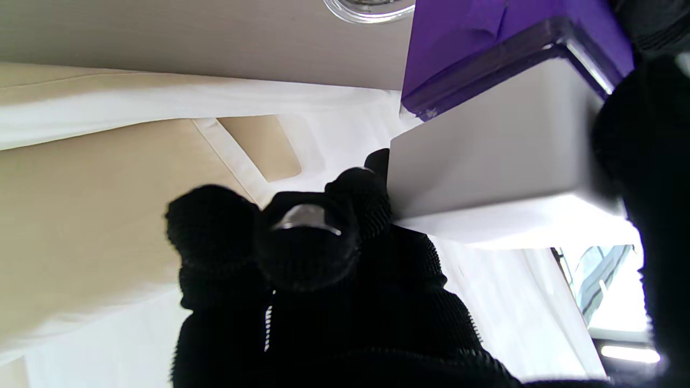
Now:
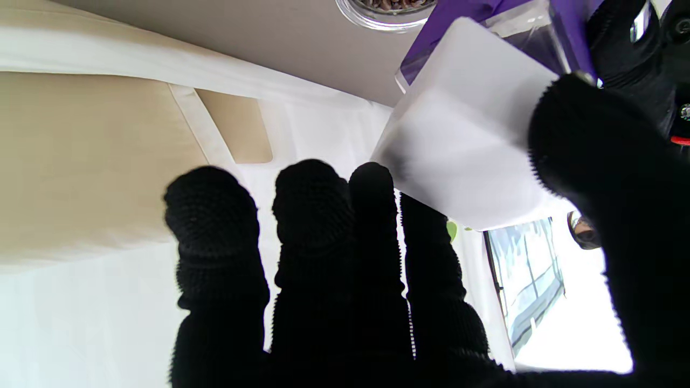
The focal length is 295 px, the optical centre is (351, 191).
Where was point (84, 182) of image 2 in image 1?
[135, 228]
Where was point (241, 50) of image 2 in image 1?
[252, 70]
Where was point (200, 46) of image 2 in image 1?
[213, 76]
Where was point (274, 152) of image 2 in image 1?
[301, 163]
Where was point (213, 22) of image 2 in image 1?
[220, 51]
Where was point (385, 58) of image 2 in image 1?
[395, 44]
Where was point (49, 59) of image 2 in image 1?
[84, 121]
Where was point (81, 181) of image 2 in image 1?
[132, 228]
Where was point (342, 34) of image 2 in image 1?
[346, 31]
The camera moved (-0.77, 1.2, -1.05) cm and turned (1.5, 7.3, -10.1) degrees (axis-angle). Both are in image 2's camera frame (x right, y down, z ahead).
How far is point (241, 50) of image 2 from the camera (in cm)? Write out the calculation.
Match in image 1: (252, 70)
Lens distortion: small
Without the rotation = (252, 70) rotated by (-1.5, -7.3, 10.1) degrees = (233, 54)
Disparity in x = 233 - 241 = -8 px, too small to triangulate
Depth by eye ≈ 45.0 cm
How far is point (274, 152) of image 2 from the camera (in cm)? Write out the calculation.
Match in image 1: (301, 163)
Lens distortion: small
Without the rotation = (301, 163) rotated by (-1.5, -7.3, 10.1) degrees = (267, 158)
Disparity in x = 267 - 274 = -7 px, too small to triangulate
Depth by eye ≈ 48.6 cm
